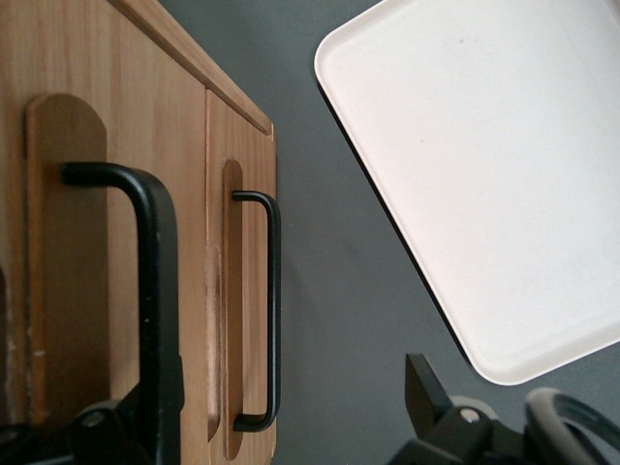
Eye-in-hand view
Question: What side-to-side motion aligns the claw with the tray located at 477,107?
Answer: 16.2 centimetres to the right

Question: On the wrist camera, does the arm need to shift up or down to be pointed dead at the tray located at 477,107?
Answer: up

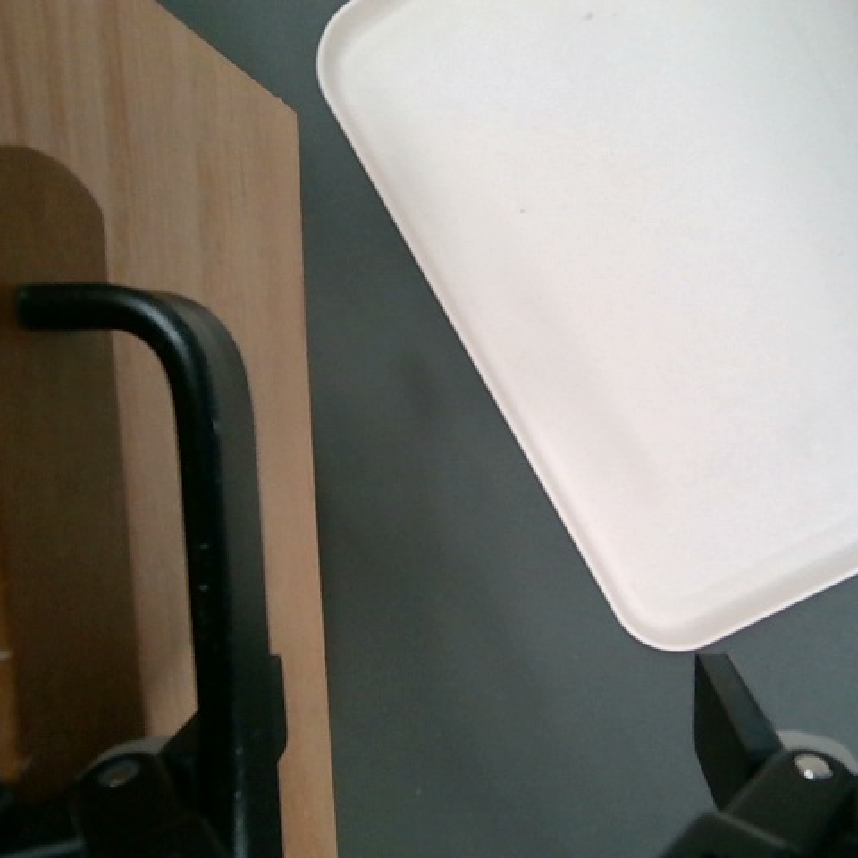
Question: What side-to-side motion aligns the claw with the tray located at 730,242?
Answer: 11.0 centimetres to the right

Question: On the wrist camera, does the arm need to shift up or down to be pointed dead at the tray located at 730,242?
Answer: up

